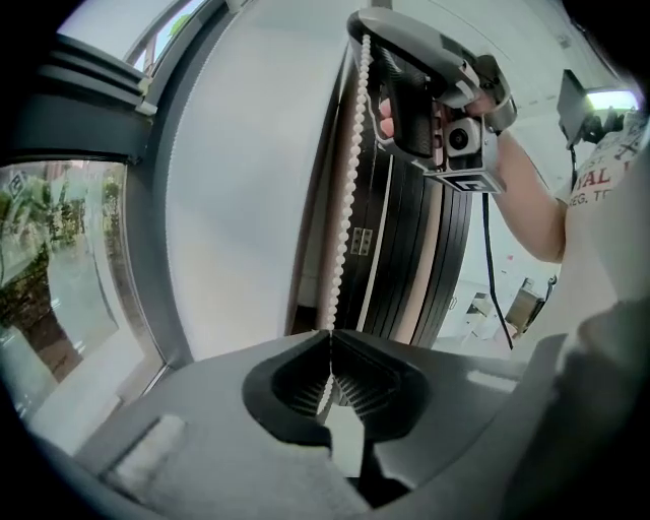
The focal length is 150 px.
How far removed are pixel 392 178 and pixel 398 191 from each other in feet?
0.118

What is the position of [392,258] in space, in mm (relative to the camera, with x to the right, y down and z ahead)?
(179, 2, 394)

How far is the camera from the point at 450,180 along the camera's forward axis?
0.403 ft

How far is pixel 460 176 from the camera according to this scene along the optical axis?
10.5 centimetres

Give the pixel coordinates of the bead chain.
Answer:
[350,174]

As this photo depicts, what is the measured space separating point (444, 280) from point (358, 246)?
38.3 cm

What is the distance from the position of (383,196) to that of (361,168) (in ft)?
0.207

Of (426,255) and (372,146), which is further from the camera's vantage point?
(426,255)

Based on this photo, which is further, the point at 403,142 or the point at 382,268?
the point at 382,268

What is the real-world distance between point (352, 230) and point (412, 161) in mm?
151

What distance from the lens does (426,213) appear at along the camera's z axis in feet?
1.197

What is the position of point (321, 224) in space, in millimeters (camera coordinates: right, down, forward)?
(-9, -62, 282)

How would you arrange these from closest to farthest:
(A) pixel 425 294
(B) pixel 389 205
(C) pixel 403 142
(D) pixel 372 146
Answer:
1. (C) pixel 403 142
2. (D) pixel 372 146
3. (B) pixel 389 205
4. (A) pixel 425 294

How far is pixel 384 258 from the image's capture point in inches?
15.41

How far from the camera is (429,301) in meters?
0.452

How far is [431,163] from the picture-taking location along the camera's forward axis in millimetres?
118

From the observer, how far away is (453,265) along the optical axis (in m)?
0.419

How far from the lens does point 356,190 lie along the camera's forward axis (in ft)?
0.805
